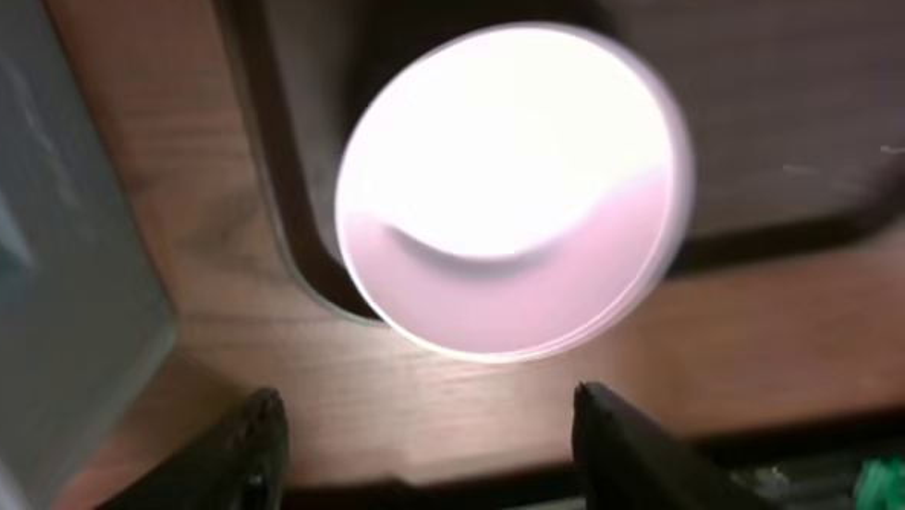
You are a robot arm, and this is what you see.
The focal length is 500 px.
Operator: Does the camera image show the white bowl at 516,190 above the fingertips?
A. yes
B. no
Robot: A
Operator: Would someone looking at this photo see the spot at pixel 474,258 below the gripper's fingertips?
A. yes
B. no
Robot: B
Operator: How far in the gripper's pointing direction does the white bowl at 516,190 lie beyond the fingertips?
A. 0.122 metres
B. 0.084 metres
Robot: A
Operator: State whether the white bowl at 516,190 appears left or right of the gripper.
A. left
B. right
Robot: B
